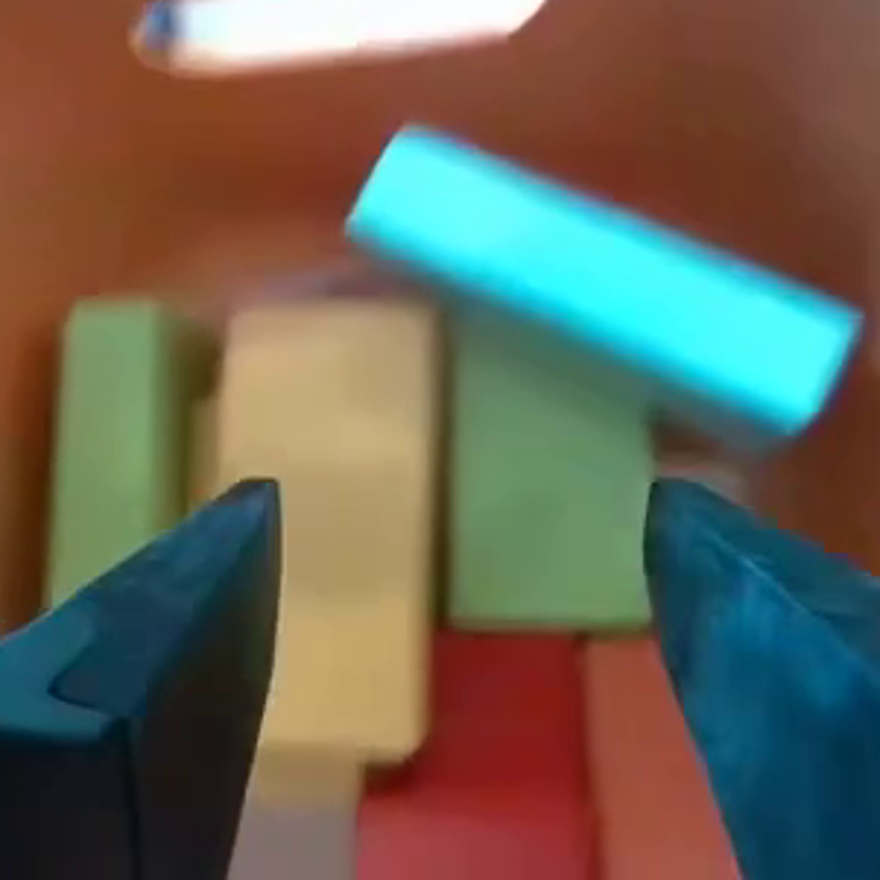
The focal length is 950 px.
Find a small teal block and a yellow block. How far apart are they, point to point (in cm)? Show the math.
Small teal block: pixel (726, 337), depth: about 11.3 cm
Yellow block: pixel (331, 363), depth: about 13.8 cm
Gap across the image: about 4.9 cm
Depth gap = 13.8 - 11.3 = 2.5 cm
Straight-line distance = sqrt(gap across the image^2 + depth gap^2) = sqrt(4.9^2 + 2.5^2) = 5.5 cm
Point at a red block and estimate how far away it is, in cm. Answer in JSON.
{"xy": [480, 811], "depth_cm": 13.1}
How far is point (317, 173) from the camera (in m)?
0.147
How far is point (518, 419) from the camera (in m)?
0.137
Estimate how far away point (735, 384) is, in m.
0.113
